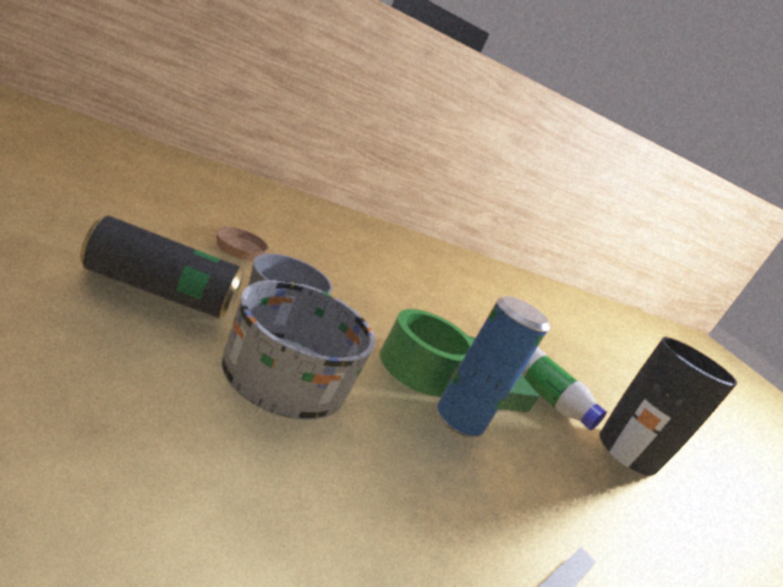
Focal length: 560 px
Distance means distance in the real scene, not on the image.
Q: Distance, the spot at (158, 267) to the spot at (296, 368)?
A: About 168 mm.
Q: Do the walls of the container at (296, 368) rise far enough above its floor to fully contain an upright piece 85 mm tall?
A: No.
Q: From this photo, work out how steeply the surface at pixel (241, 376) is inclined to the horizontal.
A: About 88 degrees.
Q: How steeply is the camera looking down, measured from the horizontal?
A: About 22 degrees.
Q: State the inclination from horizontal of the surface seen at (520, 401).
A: About 90 degrees.
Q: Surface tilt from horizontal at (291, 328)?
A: About 88 degrees.
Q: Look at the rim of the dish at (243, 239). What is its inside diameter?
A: About 61 mm.
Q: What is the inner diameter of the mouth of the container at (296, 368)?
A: About 111 mm.
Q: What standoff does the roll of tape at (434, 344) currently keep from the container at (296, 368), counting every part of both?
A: About 63 mm.
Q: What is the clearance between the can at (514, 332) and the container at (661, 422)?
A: About 171 mm.
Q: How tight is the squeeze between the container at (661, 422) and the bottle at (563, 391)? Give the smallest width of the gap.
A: About 5 mm.
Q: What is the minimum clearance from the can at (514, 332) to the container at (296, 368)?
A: About 93 mm.
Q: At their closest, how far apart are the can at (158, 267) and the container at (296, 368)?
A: About 20 mm.
